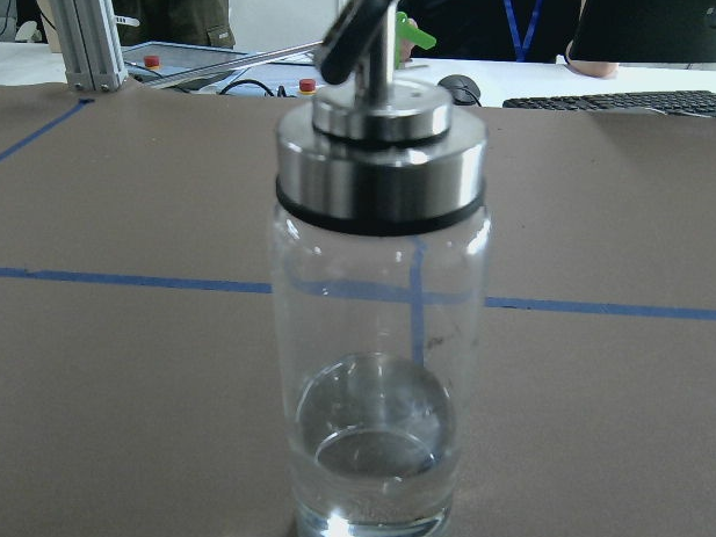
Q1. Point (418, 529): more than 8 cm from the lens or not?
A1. yes

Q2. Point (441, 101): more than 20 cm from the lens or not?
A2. no

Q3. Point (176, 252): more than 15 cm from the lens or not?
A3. yes

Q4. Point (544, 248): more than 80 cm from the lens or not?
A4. no

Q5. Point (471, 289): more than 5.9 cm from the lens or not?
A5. yes

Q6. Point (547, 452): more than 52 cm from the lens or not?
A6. no

